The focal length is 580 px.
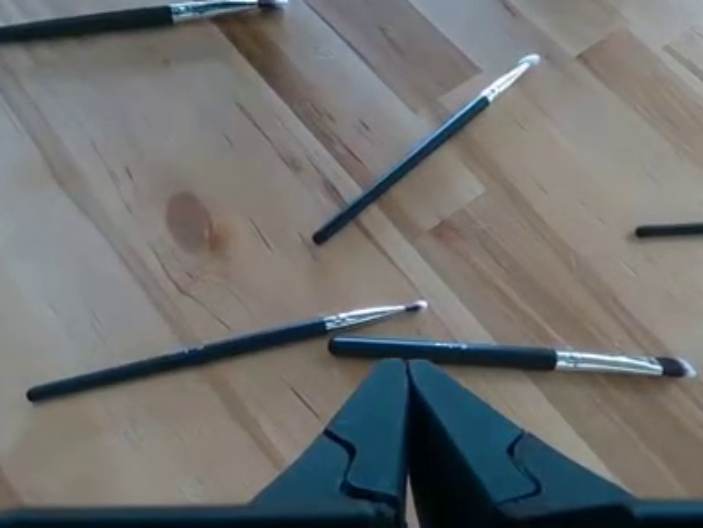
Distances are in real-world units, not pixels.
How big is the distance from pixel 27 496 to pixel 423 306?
0.148 metres

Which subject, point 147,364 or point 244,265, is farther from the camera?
point 244,265

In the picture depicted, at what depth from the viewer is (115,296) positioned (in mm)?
216

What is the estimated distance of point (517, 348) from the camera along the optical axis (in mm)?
214

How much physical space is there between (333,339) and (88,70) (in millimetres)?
166

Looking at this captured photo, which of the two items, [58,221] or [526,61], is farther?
[526,61]

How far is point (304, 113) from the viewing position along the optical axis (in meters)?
0.259

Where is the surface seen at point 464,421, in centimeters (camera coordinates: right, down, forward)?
(1.5, 2.1, 7.8)

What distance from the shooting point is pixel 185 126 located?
251mm

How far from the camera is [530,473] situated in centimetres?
6.4

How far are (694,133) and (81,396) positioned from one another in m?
0.282

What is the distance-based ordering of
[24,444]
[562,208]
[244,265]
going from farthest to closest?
1. [562,208]
2. [244,265]
3. [24,444]

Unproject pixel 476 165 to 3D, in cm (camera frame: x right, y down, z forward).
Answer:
(5.4, -4.2, 25.3)

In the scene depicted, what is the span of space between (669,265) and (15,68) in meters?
0.293

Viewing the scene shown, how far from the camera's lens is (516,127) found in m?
0.263

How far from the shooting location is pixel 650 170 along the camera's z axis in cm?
25.8

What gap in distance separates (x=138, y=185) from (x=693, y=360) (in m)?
0.228

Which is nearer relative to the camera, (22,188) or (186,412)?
(186,412)

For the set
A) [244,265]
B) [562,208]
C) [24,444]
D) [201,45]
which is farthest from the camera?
[201,45]

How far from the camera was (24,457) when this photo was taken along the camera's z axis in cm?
19.0

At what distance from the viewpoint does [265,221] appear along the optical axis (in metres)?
0.234

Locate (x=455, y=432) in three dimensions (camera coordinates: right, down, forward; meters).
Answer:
(0.013, 0.022, 0.075)

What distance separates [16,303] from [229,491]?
10.4 cm
